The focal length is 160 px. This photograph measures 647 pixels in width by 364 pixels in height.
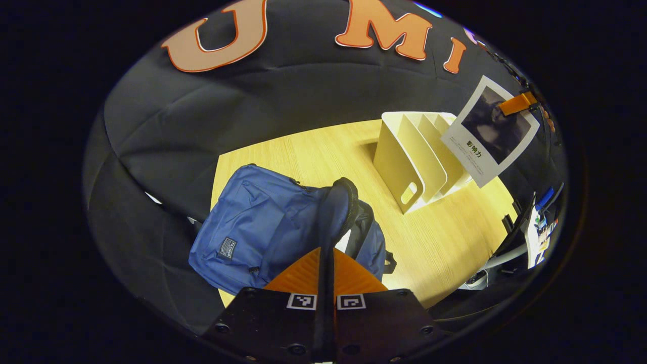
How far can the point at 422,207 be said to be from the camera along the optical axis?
1.288 ft

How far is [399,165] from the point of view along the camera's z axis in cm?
34.9

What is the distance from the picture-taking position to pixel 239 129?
492 millimetres

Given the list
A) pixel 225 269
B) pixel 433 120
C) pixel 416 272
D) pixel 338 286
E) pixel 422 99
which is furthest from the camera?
pixel 422 99

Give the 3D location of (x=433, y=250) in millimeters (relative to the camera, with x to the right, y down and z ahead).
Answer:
(296, 194, 315)

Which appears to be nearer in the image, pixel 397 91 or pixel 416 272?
pixel 416 272

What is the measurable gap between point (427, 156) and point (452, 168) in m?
0.099

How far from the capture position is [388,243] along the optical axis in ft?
1.128

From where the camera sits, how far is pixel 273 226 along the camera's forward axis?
0.297m

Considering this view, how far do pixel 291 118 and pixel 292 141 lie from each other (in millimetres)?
105

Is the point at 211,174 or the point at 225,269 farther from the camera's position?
the point at 211,174

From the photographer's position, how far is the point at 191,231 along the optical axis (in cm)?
52.7

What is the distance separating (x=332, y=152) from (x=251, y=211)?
1.163ft

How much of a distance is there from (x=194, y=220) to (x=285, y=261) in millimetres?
656

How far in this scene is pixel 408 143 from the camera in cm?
40.1

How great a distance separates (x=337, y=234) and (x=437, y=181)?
32.4cm

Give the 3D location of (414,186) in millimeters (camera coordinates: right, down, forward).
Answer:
(222, 1, 342)

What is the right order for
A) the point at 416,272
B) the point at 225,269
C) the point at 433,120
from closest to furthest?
1. the point at 225,269
2. the point at 416,272
3. the point at 433,120

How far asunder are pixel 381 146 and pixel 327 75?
29.6 centimetres

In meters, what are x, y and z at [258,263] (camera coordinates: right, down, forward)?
(-0.120, 0.165, 0.252)

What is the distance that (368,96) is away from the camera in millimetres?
487

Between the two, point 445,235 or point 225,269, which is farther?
point 445,235

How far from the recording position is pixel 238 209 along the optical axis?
30.2 cm
